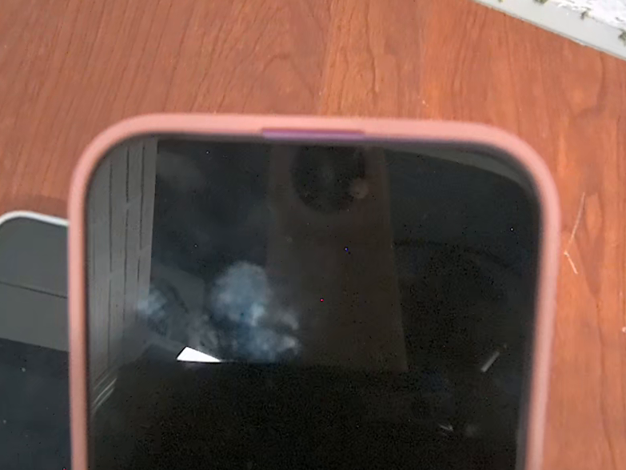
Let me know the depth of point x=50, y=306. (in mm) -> Point x=50, y=306 sits about 226 millimetres away.
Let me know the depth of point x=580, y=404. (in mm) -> Point x=580, y=404 sits about 294 millimetres away.
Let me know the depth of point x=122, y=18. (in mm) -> Point x=122, y=18 sits about 264 millimetres away.
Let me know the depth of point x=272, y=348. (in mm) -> Point x=272, y=348 sits about 87 millimetres away.
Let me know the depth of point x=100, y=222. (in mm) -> Point x=100, y=222 sits about 85 millimetres away.
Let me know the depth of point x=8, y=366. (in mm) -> Point x=8, y=366 sits about 218 millimetres away.
